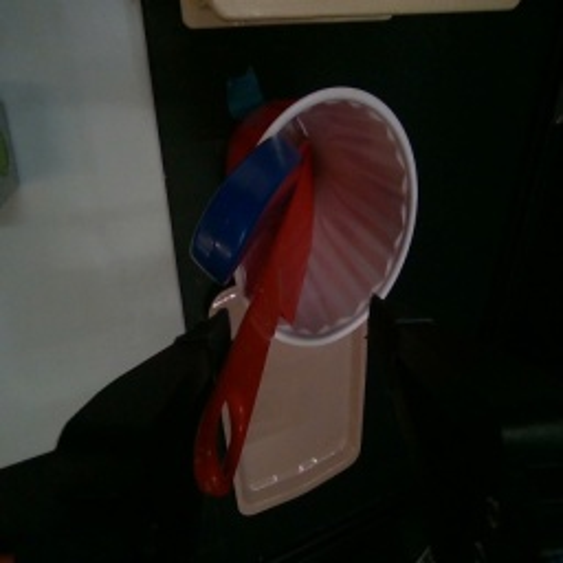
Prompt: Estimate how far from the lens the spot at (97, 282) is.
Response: 0.255 m

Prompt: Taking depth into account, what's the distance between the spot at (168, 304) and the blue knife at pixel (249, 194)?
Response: 0.186 m

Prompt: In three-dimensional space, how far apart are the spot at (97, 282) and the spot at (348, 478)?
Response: 0.362 m

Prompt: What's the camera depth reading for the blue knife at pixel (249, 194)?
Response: 0.119 m

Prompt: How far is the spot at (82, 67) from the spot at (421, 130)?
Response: 0.271 m

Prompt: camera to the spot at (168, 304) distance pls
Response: 0.281 m

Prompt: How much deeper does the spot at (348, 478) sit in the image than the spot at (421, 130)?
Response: 0.146 m

